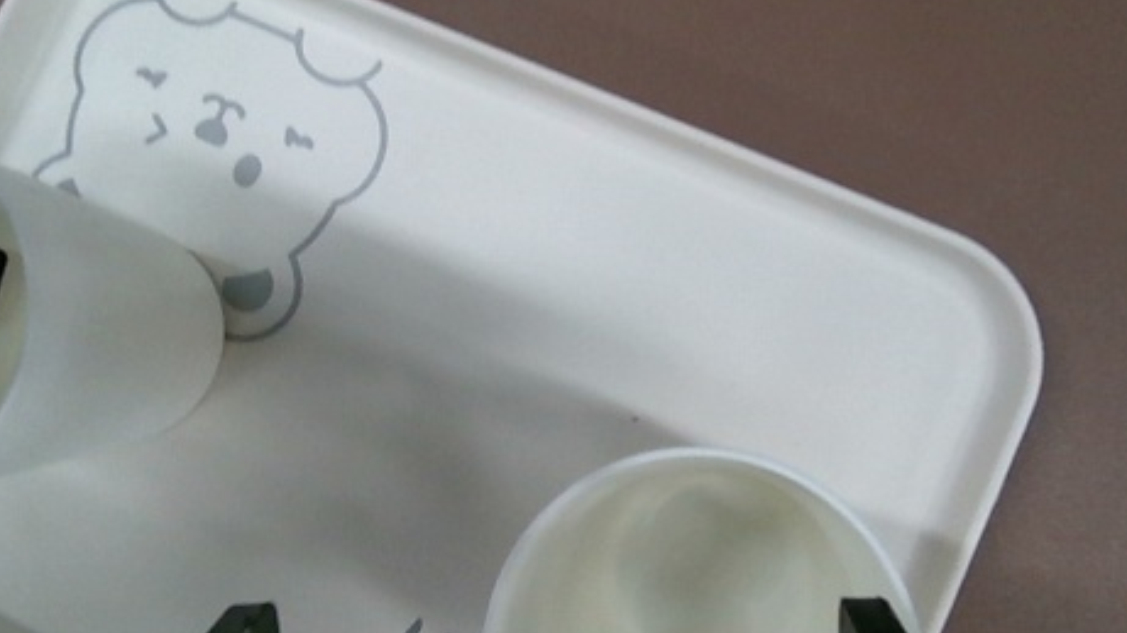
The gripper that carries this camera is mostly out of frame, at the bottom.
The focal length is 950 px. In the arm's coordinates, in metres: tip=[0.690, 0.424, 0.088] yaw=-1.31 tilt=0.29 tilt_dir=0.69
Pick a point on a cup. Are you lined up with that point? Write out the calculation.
Cup: at (661, 619)
Where the gripper would land: (618, 546)
Error right in the image: about 0.011 m
Error up in the image: about -0.018 m
Image right, in the arm's axes = (cos(yaw), sin(yaw)) = (cos(-1.31), sin(-1.31)) = (0.258, -0.966)
Image up, in the arm's axes = (-sin(yaw), cos(yaw)) = (0.966, 0.258)
Move = error right * image right + error up * image up = 0.011 * (0.258, -0.966) + (-0.018) * (0.966, 0.258) = (-0.015, -0.015) m
Target = tip + move = (0.690, 0.424) + (-0.015, -0.015) = (0.675, 0.409) m
Distance to move = sqrt((-0.015)^2 + (-0.015)^2) = 0.021 m
Lined up (within 0.02 m)? 0.021 >= 0.02, so no
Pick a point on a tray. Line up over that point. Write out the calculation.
Tray: at (504, 279)
Where the gripper would land: (618, 546)
Error right in the image: about -0.031 m
Error up in the image: about 0.071 m
Image right, in the arm's axes = (cos(yaw), sin(yaw)) = (cos(-1.31), sin(-1.31)) = (0.258, -0.966)
Image up, in the arm's axes = (-sin(yaw), cos(yaw)) = (0.966, 0.258)
Move = error right * image right + error up * image up = -0.031 * (0.258, -0.966) + 0.071 * (0.966, 0.258) = (0.061, 0.048) m
Target = tip + move = (0.690, 0.424) + (0.061, 0.048) = (0.751, 0.472) m
Distance to move = sqrt(0.061^2 + 0.048^2) = 0.078 m
Lined up before the move (within 0.02 m)? 0.078 >= 0.02, so no
